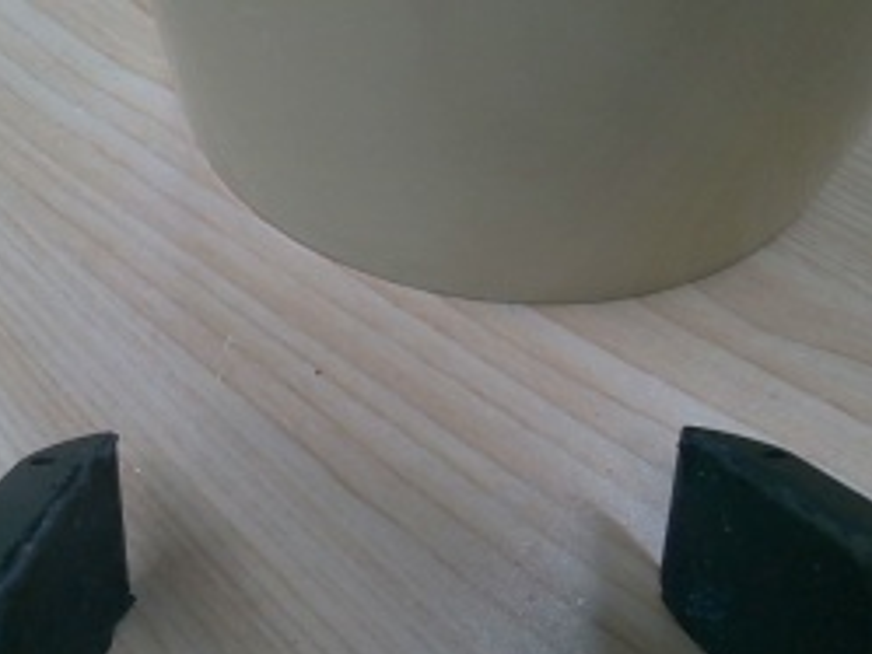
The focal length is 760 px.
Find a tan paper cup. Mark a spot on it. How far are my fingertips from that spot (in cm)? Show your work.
Where the fingertips would meet: pixel (388, 463), depth ≈ 11.2 cm
Tan paper cup: pixel (516, 148), depth ≈ 10.1 cm
Ahead = object depth - fingertip depth = 10.1 - 11.2 = -1.1 cm
Right of the fingertips ≈ 1.6 cm
Down from the fingertips ≈ -4.3 cm
Straight-line distance = √(ahead² + right² + down²) = √((-1.1)² + 1.6² + (-4.3)²) = 4.7 cm
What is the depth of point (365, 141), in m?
0.108
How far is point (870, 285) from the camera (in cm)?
13.0
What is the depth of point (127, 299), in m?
0.130
